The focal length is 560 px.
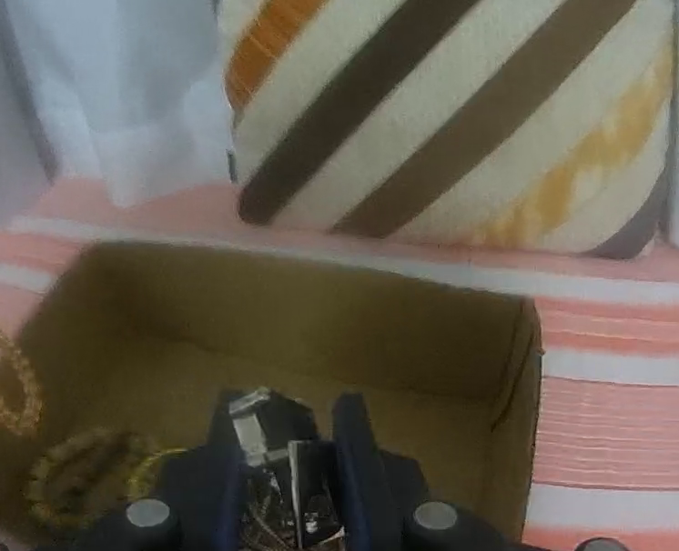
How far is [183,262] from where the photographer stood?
33.4cm

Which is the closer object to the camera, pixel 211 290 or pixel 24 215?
pixel 211 290

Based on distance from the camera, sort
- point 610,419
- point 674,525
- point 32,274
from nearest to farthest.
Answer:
point 674,525, point 610,419, point 32,274

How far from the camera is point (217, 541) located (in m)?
0.073

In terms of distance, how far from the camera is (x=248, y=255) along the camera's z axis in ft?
1.044

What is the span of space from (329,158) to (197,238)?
153 millimetres

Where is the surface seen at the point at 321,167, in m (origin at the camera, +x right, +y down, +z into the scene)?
(-0.014, -0.086, 0.443)

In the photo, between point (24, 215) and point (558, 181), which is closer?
point (558, 181)

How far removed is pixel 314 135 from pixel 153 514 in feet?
1.257

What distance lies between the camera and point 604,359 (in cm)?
36.1

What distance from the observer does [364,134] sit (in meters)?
0.414

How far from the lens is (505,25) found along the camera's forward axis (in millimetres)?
351

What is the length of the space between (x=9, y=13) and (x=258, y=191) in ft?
1.192

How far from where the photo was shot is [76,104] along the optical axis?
555 mm

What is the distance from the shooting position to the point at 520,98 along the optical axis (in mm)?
371

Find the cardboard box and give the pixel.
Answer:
[518, 385]

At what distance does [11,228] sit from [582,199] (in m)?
0.573

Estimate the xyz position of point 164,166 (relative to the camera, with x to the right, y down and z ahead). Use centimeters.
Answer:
(-17.7, -11.0, 53.9)
